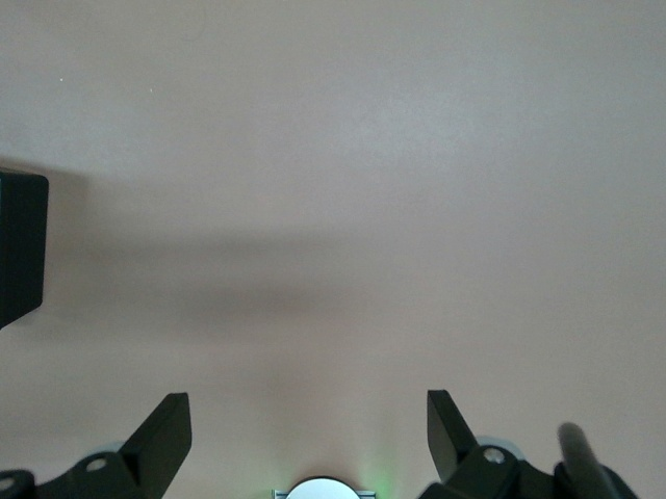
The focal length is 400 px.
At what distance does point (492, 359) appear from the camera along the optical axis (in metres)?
0.671

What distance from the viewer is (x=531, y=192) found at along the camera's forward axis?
0.616 meters

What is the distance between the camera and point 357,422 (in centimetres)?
70.5

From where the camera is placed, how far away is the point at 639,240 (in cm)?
62.3

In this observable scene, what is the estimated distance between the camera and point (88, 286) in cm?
67.2

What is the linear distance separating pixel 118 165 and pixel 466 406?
70.0 centimetres

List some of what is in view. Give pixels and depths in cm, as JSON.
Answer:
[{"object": "box", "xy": [21, 244], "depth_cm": 58.3}]

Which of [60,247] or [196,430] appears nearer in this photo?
[60,247]

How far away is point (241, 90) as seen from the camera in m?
0.604

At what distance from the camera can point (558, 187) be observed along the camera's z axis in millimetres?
613

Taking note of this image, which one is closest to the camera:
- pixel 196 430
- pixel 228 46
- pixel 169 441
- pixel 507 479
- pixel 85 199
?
pixel 507 479

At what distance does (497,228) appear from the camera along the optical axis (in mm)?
629

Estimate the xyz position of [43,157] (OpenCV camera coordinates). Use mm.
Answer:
(-464, -149, 633)

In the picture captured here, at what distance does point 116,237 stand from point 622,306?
32.70 inches

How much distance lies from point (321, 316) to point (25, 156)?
537mm

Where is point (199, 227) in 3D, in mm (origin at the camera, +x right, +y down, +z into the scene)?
(-219, -39, 647)

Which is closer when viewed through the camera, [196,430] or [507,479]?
[507,479]

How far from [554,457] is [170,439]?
781 mm
